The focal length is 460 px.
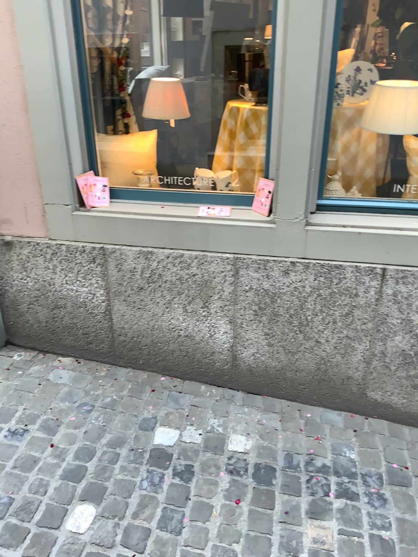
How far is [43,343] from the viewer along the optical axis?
245 centimetres

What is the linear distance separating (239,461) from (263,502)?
0.20 metres

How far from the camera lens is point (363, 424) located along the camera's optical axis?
216cm

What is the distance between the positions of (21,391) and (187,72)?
2.47 m

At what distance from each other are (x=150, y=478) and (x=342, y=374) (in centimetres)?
98

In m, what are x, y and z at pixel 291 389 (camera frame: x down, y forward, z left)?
(0.57, 2.25, -0.41)

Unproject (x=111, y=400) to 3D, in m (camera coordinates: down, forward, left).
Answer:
(0.60, 2.17, 0.46)

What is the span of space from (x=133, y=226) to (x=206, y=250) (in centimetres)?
36

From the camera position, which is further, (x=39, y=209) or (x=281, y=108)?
(x=39, y=209)

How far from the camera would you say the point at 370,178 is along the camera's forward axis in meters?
2.30

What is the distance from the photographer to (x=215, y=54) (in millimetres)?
3301

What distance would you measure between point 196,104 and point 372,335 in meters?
2.25

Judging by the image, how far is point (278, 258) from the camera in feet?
6.57

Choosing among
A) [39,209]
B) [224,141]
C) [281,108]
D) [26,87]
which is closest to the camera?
[281,108]

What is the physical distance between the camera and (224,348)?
88.0 inches

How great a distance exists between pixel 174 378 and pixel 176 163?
2012 millimetres

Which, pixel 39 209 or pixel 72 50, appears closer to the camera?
pixel 72 50

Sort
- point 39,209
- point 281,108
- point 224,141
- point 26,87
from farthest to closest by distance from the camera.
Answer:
point 224,141 → point 39,209 → point 26,87 → point 281,108

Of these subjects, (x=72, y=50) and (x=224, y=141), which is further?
(x=224, y=141)

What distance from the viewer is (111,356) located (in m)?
2.40

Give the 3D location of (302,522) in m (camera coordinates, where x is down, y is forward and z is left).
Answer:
(0.92, 1.70, -0.35)

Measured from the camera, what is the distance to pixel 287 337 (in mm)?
2141

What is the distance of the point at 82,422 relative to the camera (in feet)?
6.67
